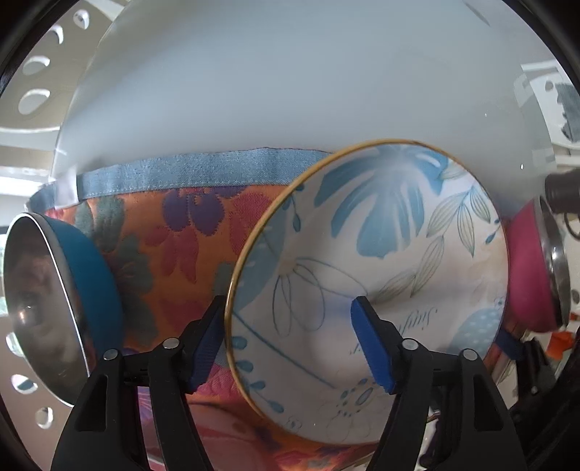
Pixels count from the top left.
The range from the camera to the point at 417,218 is 0.116 metres.
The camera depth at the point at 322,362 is 0.115 metres.
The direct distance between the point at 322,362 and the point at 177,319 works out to 0.092 metres.
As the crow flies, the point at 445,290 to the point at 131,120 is 0.253 metres.
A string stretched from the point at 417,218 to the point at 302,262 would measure 0.075 metres.
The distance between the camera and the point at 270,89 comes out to 0.119 metres.
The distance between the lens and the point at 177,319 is 0.123 metres.
